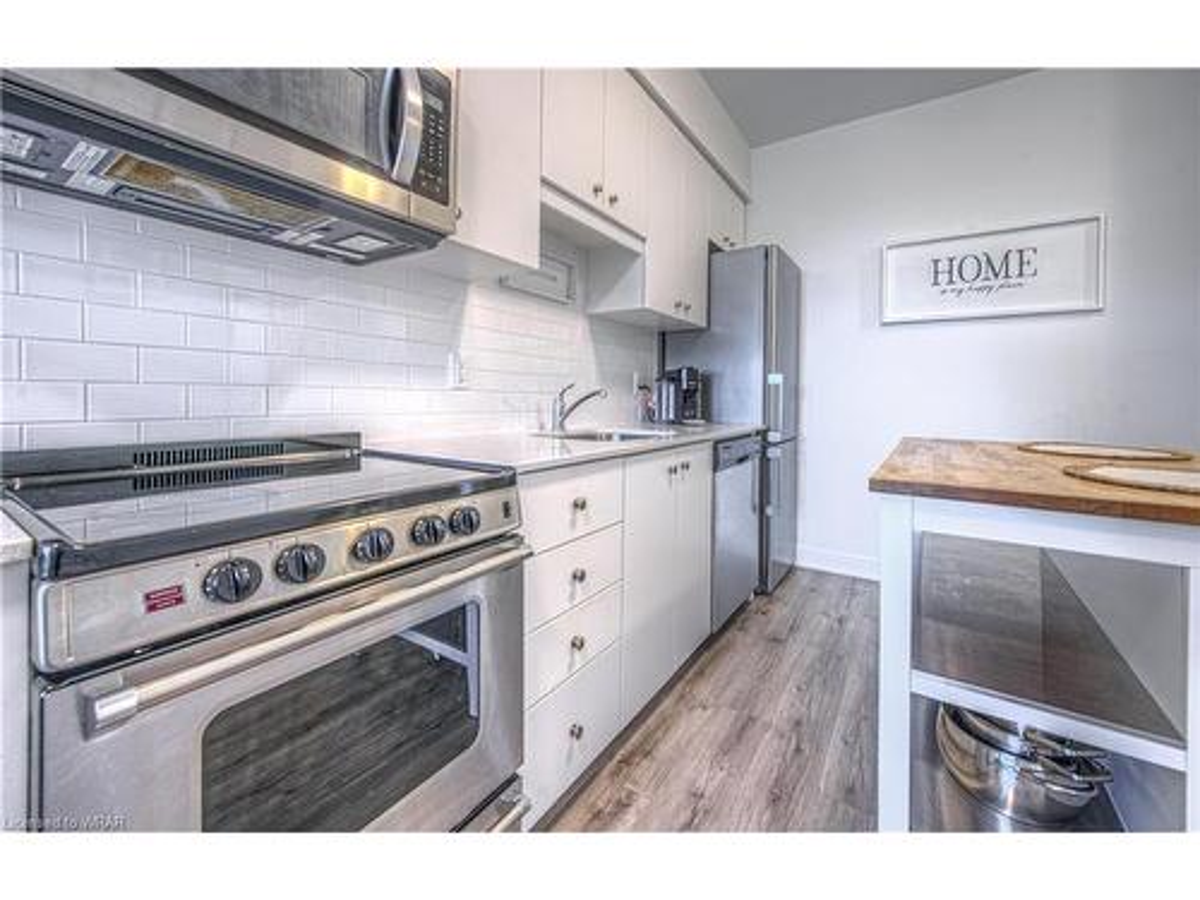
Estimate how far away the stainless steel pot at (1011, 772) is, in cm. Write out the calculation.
Edge pixels: (934, 724), (1109, 779)
Physical span ≈ 41.6 cm
Span in pixels = √((1109 − 934)² + (779 − 724)²) = 183 px
Focal length ≈ 510 px
Depth = focal length × physical span ÷ span in pixels = 510 × 41.6 ÷ 183 = 115.9 cm
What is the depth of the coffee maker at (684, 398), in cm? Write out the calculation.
Edge pixels: (680, 366), (680, 424)
Physical span ≈ 29.7 cm
Span in pixels = 424 − 366 = 58 px
Depth = focal length × physical span ÷ span in pixels = 510 × 29.7 ÷ 58 = 261.2 cm
